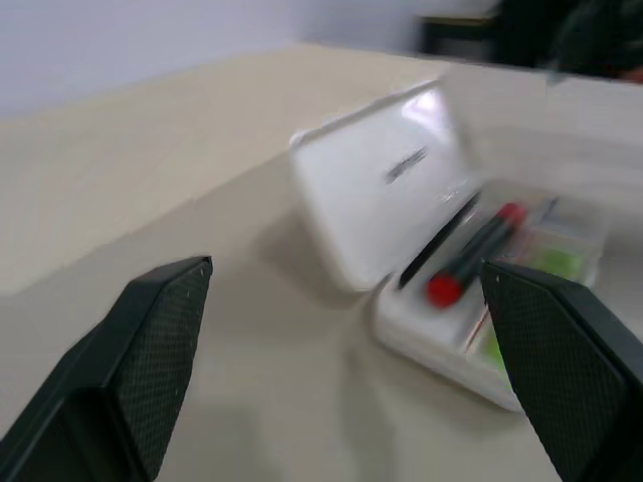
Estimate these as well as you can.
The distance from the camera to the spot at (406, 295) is 22.7 cm.
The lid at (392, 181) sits 26.1 cm from the camera.
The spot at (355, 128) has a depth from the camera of 24.4 cm.
